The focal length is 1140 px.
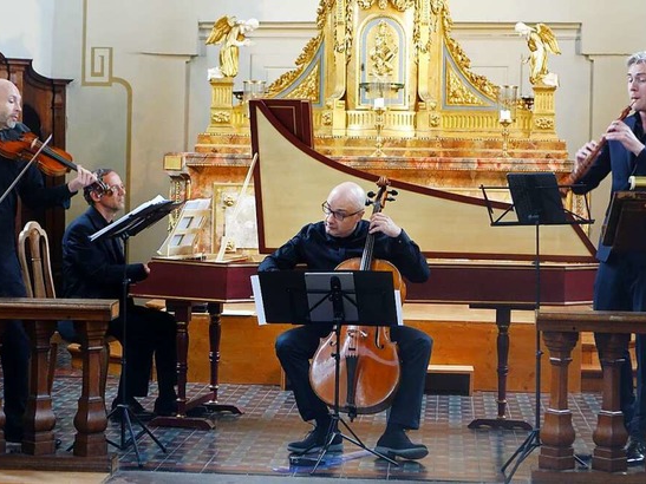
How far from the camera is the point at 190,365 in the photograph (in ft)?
22.0

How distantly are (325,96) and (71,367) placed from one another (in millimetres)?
2840

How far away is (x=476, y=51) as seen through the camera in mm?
9534

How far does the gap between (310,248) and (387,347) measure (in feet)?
2.07

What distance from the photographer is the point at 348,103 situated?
846 centimetres

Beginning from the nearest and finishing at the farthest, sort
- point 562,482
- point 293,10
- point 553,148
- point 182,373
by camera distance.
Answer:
point 562,482
point 182,373
point 553,148
point 293,10

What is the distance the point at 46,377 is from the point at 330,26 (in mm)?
4730

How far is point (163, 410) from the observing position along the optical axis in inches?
218

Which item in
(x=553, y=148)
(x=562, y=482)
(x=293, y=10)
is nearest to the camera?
(x=562, y=482)

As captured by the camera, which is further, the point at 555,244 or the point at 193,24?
the point at 193,24

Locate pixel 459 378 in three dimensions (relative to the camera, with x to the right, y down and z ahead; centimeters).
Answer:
(77, 77, 640)

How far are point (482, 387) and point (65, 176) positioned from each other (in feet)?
15.6

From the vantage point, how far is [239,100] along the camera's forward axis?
8612 mm

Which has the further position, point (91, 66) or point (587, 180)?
point (91, 66)

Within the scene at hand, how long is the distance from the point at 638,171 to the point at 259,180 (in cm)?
187

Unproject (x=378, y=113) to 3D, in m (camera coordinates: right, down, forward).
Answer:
(0.40, -0.92, 8.15)

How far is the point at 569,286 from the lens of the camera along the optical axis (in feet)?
17.8

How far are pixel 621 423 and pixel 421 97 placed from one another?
4507 mm

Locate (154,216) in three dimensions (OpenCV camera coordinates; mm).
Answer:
(-713, -107, 4803)

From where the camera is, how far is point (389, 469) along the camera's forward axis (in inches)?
179

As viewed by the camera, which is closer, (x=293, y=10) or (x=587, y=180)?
(x=587, y=180)

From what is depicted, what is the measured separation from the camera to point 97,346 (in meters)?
4.40

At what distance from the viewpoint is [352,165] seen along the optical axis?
26.6ft
